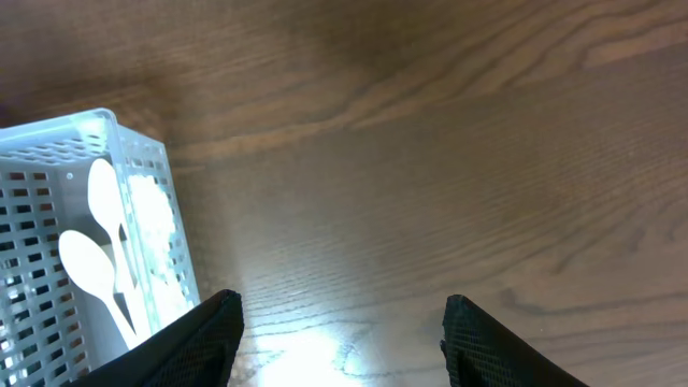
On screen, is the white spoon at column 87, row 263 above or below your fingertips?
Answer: The white spoon at column 87, row 263 appears above the fingertips in the 2D image.
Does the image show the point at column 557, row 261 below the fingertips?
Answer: No.
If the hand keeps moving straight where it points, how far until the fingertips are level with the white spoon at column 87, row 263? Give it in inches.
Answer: Estimated 6.8 in.
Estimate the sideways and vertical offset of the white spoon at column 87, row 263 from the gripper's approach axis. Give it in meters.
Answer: It's 0.220 m left and 0.109 m down.
